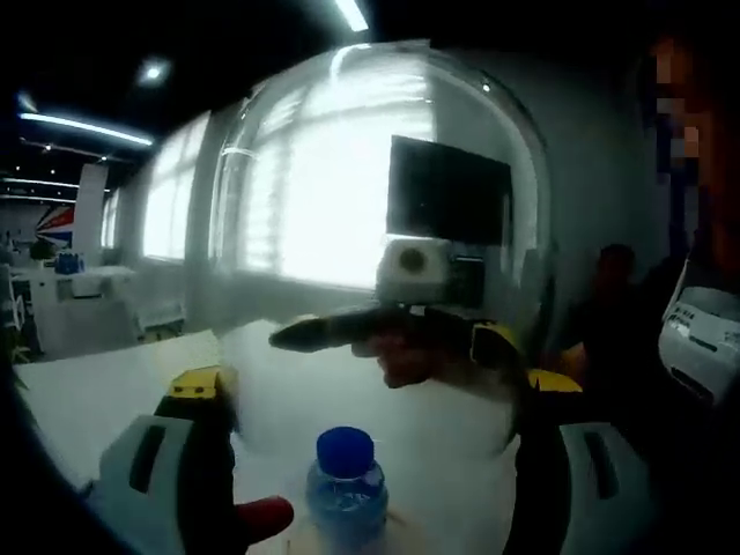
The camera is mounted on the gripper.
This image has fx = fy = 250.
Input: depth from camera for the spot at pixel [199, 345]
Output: 0.69 m
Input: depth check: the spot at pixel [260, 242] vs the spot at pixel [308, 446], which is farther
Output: The spot at pixel [260, 242]
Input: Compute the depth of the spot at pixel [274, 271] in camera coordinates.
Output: 1.64 m
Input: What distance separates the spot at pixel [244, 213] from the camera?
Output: 1.76 m
